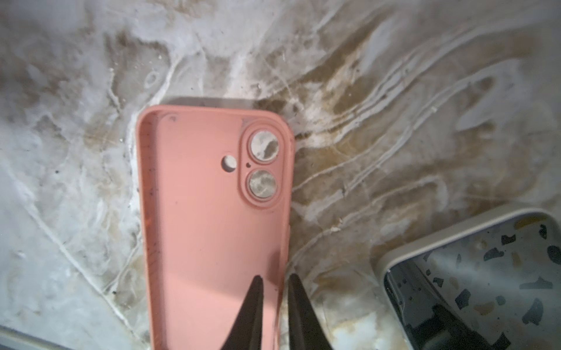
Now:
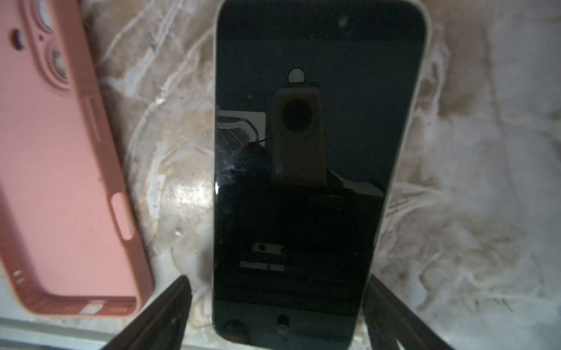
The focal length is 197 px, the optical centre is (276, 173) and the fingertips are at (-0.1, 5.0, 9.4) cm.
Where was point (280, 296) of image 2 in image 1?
out of view
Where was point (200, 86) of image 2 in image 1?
[375, 226]
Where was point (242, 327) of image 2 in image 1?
out of view
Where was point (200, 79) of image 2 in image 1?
[377, 221]
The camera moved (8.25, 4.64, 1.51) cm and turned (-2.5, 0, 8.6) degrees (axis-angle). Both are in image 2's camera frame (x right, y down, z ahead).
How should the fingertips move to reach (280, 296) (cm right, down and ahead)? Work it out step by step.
Match in image 1: out of view, so can't triangulate
Depth ≈ 8.9 cm
Right of the camera ≈ 0.2 cm
Down from the camera ≈ 5.2 cm
Offset = (right, down, depth) − fingertips = (0.2, 5.2, 8.9) − (-0.1, 5.0, 9.4) = (0.3, 0.2, -0.5) cm
Is that point where the fingertips would close? yes
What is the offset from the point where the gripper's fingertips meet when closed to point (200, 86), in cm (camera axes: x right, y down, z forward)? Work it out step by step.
Match in image 1: (375, 226)
Lens distortion: small
Without the rotation = (375, 226) rotated by (2.5, 0, -8.6) degrees = (380, 202)
Disparity in x = 380 − 200 = 180 px
Pixels from centre = 380 − 276 = 104 px
Depth = (focal length × move right − pixels from centre × move ahead) ÷ disparity = (197 × 8.25 − 104 × 1.51) ÷ 180 = (1625.25 − 157.04) ÷ 180 = 1468.21 ÷ 180 = 8.2 cm
Right of the camera ≈ -3.2 cm
Down from the camera ≈ -3.4 cm
Offset = (right, down, depth) − fingertips = (-3.2, -3.4, 8.2) − (-0.1, 5.0, 9.4) = (-3.1, -8.4, -1.2) cm
Is that point where the fingertips would close? no
